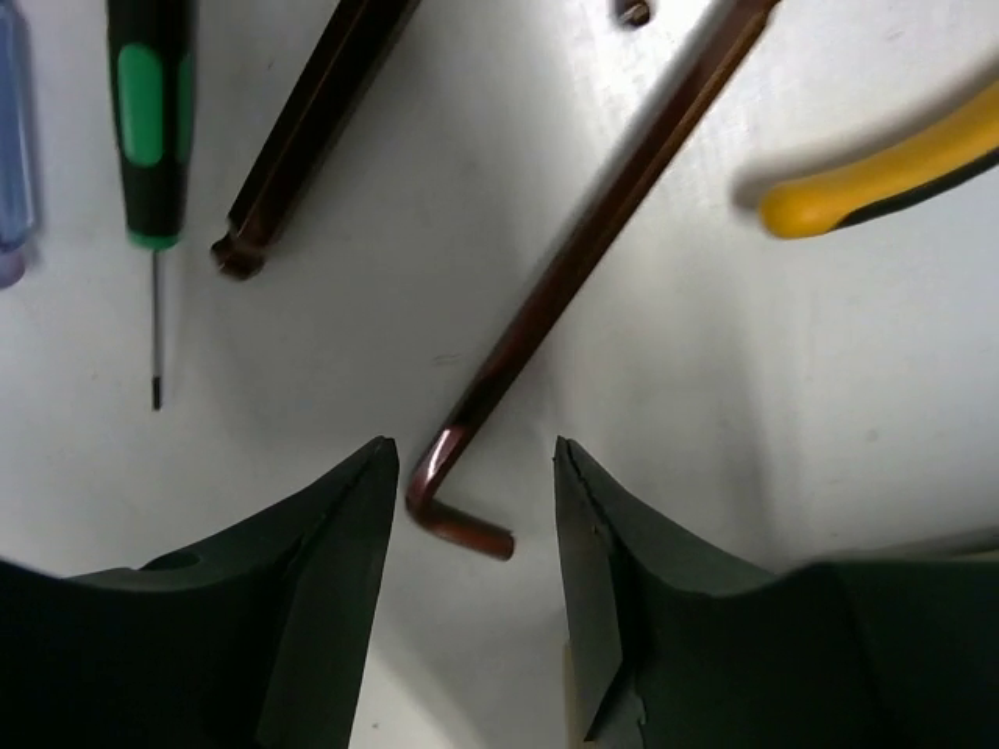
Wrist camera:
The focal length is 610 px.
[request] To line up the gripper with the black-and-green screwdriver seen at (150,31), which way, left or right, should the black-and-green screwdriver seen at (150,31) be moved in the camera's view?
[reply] right
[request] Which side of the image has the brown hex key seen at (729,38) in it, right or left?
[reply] right
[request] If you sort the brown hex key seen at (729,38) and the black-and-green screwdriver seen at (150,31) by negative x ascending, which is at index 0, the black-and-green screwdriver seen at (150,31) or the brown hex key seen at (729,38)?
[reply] the brown hex key
